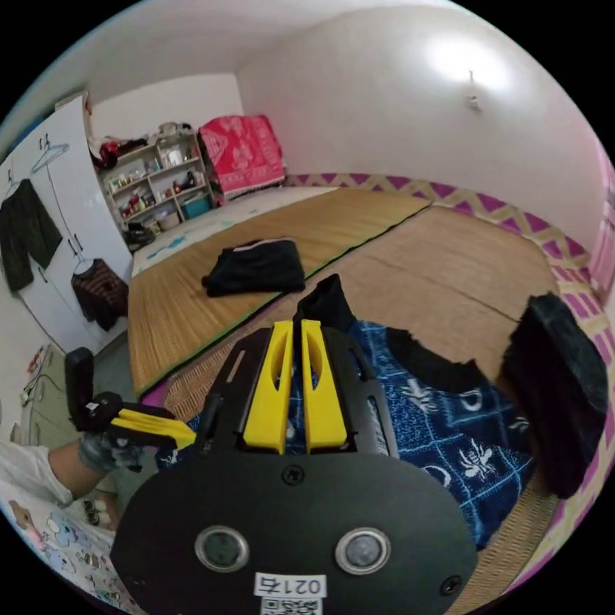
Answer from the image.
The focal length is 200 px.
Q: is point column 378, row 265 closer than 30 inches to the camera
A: yes
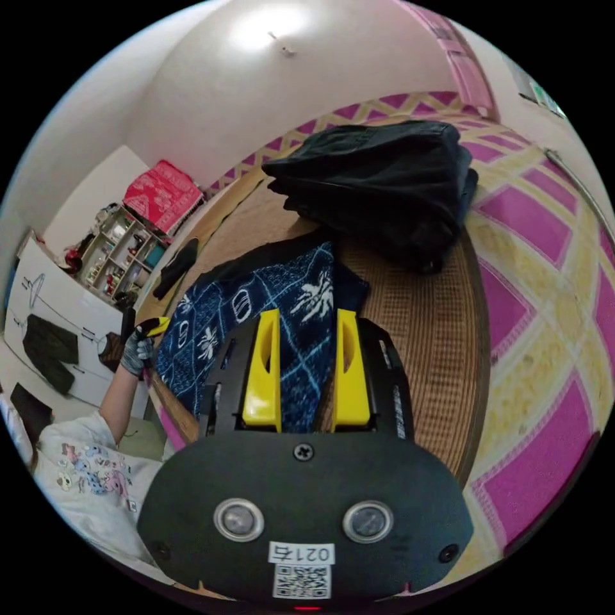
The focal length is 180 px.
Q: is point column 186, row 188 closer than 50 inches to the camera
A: no
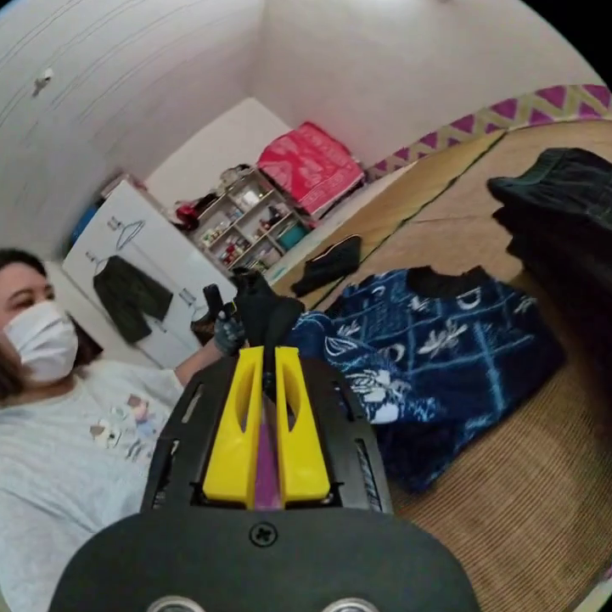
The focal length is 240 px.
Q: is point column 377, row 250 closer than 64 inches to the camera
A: yes
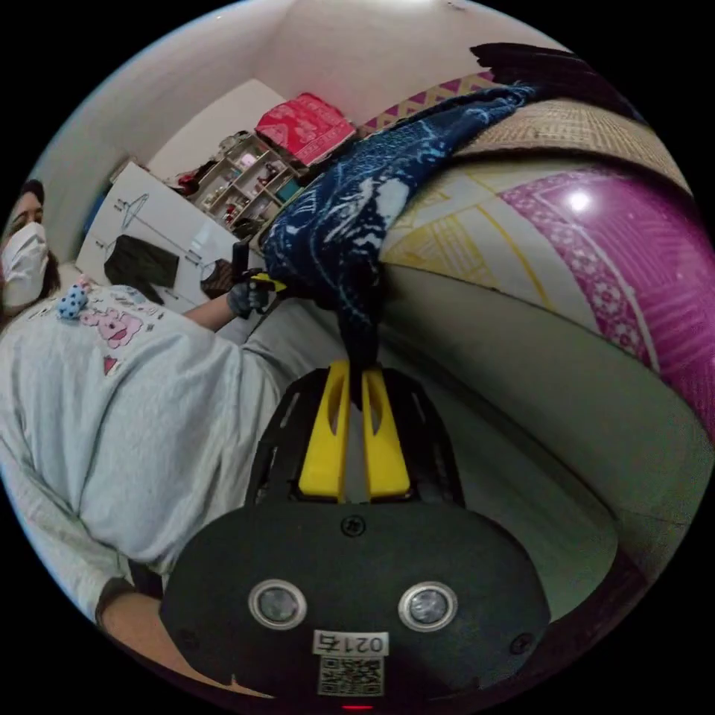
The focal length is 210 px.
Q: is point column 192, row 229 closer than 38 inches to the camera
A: no
